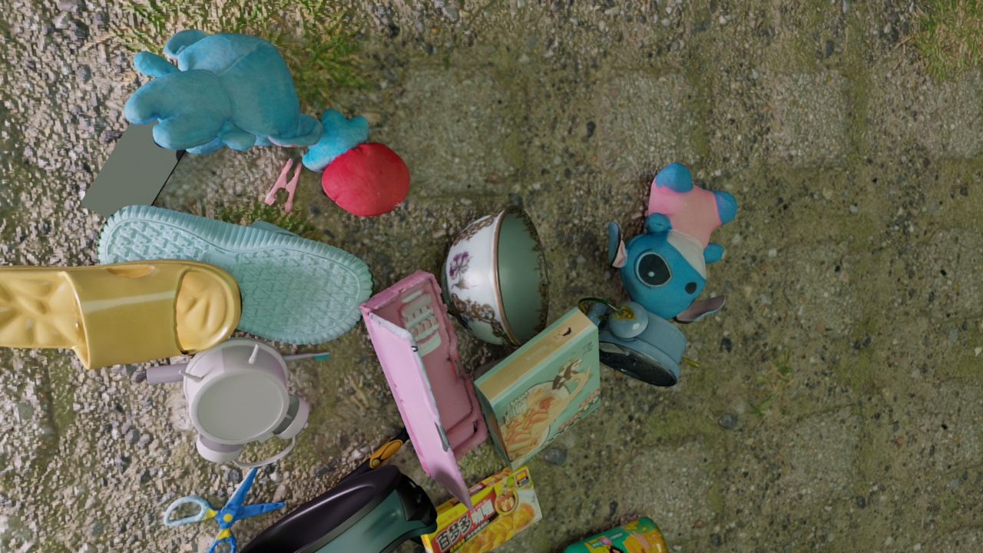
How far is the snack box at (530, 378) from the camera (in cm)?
81.1
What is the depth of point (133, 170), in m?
0.716
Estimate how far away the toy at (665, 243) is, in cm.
88.3
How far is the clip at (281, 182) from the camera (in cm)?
76.6
